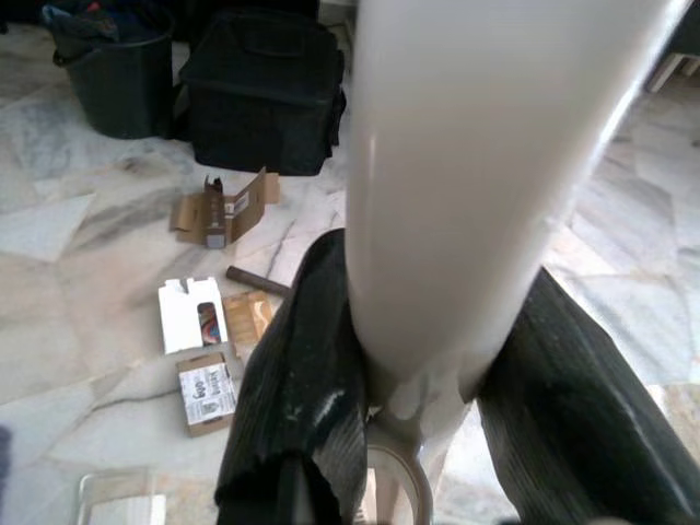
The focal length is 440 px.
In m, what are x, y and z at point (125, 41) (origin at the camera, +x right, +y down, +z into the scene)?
(-0.531, -0.510, 1.038)

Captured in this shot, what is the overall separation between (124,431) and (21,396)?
0.622 feet

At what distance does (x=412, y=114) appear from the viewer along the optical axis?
6.3 cm

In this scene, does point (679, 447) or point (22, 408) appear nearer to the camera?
point (679, 447)

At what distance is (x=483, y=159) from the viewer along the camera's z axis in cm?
6.3

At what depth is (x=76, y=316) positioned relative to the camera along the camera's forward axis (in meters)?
0.853

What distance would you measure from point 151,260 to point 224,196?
0.814 ft

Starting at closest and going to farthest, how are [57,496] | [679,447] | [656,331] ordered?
[679,447] < [57,496] < [656,331]

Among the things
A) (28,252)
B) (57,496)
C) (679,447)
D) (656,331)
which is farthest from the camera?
(656,331)

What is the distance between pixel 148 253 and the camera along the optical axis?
3.192ft

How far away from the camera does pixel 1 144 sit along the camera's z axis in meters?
1.102

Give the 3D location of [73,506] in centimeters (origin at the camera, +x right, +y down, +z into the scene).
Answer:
(-41.5, 37.3, 66.2)

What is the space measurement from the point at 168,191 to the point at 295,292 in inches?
44.92

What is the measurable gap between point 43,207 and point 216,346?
54.3cm

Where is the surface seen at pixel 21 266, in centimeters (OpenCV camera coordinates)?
(-67.1, 1.8, 89.9)

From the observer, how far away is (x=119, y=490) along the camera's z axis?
0.684 metres

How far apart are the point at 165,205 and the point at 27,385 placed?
480mm

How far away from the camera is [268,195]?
1001mm

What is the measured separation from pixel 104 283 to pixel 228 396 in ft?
1.206

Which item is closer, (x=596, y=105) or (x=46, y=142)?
(x=596, y=105)

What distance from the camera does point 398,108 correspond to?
2.50 inches

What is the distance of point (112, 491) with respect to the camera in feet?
2.237

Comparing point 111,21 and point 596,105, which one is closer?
point 596,105
